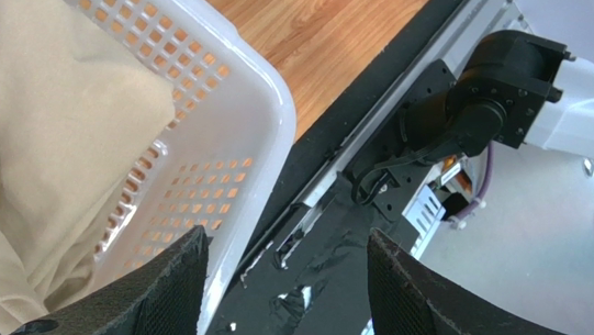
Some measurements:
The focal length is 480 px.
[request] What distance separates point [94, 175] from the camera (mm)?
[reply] 226
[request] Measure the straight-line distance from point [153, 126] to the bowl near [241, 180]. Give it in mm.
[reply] Not in frame.
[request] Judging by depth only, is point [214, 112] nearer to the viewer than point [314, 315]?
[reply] Yes.
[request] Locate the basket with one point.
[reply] [244, 87]
